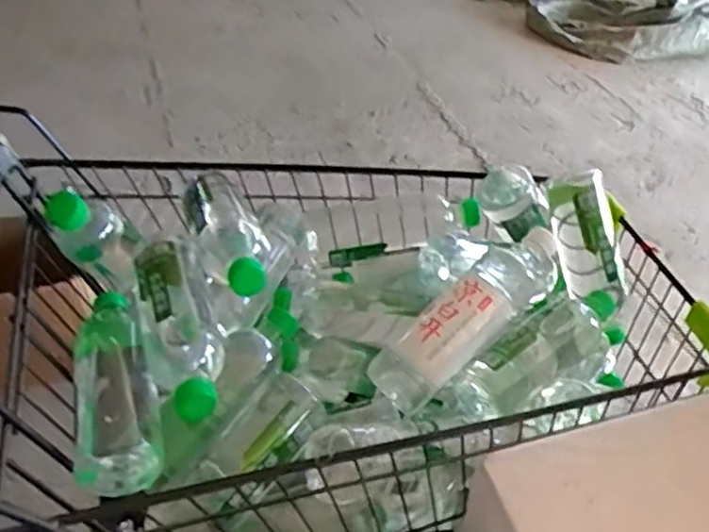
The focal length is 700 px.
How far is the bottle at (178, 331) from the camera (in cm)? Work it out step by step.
Edge pixels: (155, 239), (201, 420)
Physical size ≈ 16.5 cm
Size in pixels = √((201 − 155)² + (420 − 239)²) = 187 px
Distance = focal length × physical size ÷ size in pixels = 700 × 16.5 ÷ 187 = 61.8 cm
